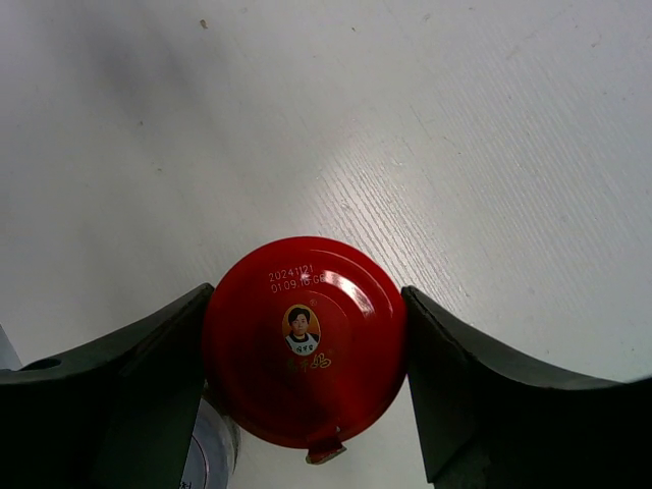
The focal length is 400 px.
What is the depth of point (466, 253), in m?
0.26
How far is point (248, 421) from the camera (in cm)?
11.8
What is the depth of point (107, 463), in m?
0.07
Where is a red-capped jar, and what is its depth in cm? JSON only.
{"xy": [304, 338], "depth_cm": 11.8}
